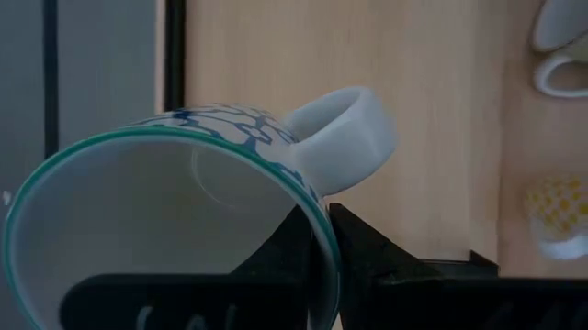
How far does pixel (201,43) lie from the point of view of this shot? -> 14.5 inches
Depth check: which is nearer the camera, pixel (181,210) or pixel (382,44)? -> Pixel (181,210)
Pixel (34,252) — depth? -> 3.4 inches
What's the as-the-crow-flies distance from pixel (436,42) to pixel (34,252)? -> 9.6 inches
